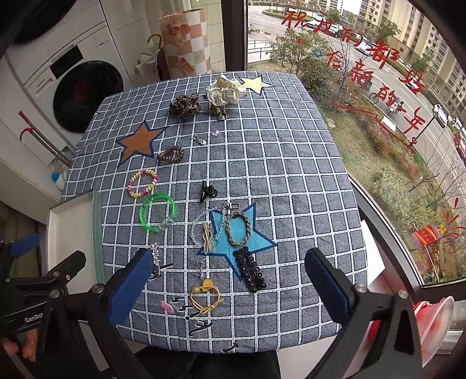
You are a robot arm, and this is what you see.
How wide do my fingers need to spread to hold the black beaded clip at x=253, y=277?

Something like 3.0 centimetres.

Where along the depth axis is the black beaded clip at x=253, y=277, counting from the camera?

Around 27.6 centimetres.

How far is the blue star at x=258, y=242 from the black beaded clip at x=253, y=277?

The distance is about 6.1 centimetres.

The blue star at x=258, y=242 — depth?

Around 30.5 centimetres.

